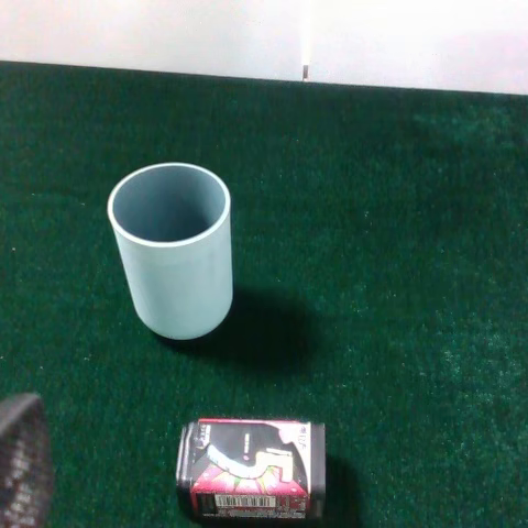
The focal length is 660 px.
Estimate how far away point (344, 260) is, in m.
0.502
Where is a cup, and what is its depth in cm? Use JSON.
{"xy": [173, 264], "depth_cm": 38.0}
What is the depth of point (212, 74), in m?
0.670
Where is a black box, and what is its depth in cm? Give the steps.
Location: (250, 466)
Edges: (176, 469), (325, 469)
Span in the image = 325 - 176 = 149 px
Actual span ≈ 7.8 cm
Depth = focal length * actual span / span in the image = 660 * 7.8 / 149 = 34.6 cm
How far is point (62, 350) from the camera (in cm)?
44.6
